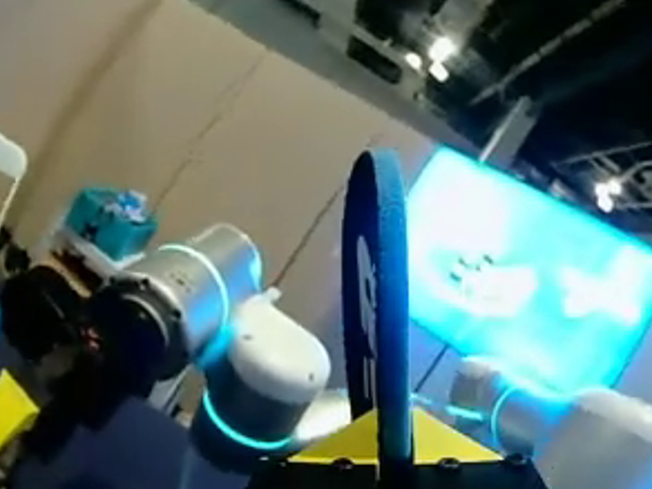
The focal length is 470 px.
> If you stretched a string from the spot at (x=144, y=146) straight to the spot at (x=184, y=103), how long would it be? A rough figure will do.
~0.3 metres
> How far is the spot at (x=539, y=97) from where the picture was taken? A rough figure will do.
~6.9 metres
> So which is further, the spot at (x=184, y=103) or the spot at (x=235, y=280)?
the spot at (x=184, y=103)
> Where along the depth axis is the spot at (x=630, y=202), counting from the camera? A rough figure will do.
~7.3 metres
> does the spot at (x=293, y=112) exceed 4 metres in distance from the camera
no
